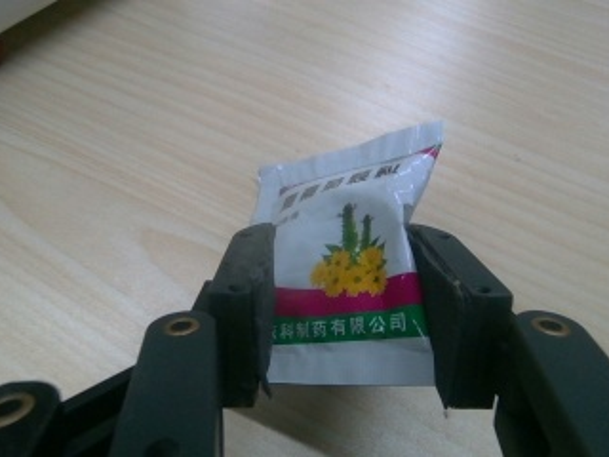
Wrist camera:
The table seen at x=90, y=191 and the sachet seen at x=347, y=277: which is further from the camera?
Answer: table
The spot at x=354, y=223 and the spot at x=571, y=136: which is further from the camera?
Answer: spot at x=571, y=136
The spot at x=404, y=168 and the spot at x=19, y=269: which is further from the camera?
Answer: spot at x=19, y=269
